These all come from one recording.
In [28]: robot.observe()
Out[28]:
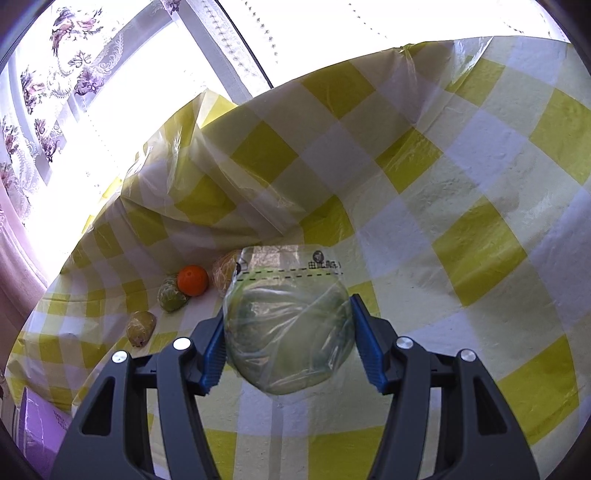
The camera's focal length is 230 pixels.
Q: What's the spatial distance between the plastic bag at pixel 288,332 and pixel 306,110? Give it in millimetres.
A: approximately 210 millimetres
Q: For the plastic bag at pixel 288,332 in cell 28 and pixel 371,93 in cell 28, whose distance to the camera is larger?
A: pixel 371,93 in cell 28
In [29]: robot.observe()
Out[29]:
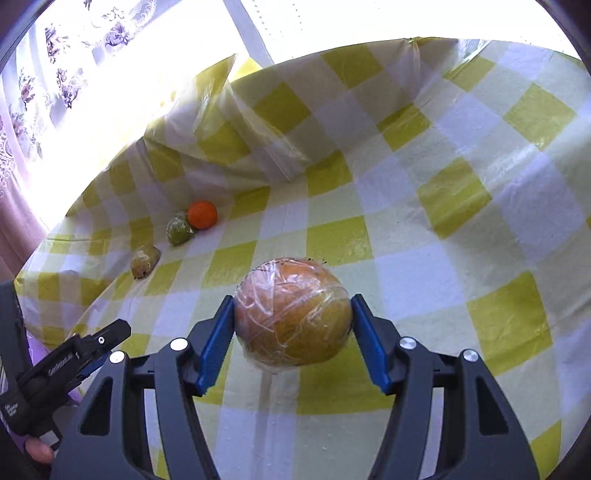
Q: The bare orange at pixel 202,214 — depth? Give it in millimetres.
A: approximately 294 millimetres
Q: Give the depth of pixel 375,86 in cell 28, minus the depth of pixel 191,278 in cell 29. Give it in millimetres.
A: -57 millimetres
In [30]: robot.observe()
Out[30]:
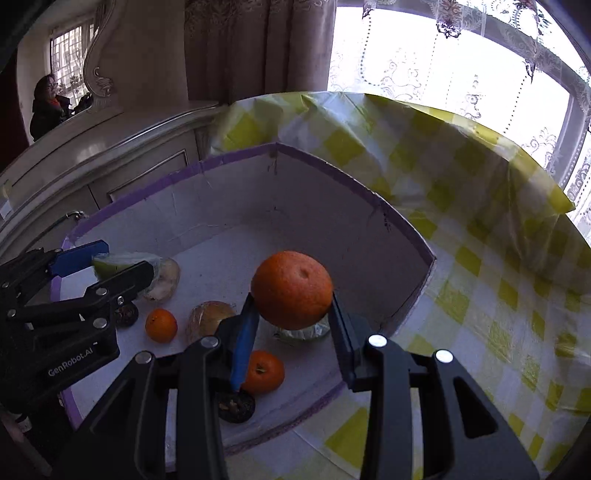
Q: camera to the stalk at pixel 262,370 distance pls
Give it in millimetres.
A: approximately 175 millimetres
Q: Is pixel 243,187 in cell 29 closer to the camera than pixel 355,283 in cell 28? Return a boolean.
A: false
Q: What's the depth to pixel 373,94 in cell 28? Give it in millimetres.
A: approximately 188 millimetres
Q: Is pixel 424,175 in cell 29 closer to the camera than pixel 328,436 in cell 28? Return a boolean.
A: false
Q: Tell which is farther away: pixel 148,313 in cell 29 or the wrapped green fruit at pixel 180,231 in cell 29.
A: the wrapped green fruit at pixel 180,231 in cell 29
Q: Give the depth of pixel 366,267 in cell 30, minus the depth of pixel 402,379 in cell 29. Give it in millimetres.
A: 193 millimetres
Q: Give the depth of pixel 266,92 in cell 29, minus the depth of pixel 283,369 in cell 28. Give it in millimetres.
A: 156 millimetres
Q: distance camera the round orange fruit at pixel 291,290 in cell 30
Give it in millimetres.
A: approximately 100 millimetres
